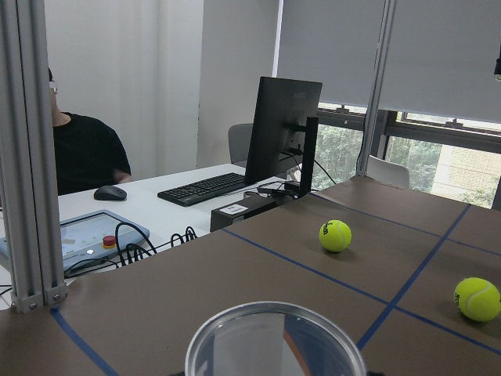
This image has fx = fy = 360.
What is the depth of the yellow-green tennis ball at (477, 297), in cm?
56.9
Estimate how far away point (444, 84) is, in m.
2.330
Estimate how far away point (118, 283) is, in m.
0.601
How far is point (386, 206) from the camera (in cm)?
111.8
